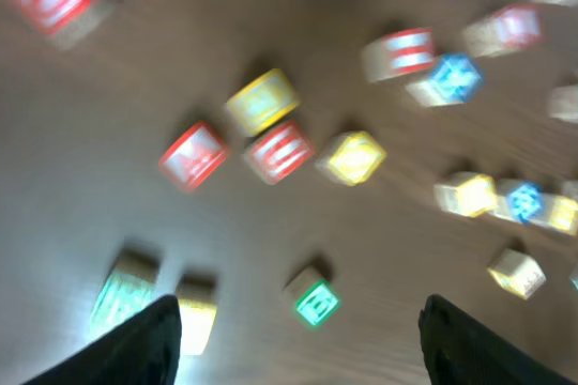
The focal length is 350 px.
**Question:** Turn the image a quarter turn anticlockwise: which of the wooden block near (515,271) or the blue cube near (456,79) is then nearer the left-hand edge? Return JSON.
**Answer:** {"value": "the blue cube"}

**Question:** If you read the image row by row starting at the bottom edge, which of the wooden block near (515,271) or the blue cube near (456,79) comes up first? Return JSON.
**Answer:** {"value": "the wooden block"}

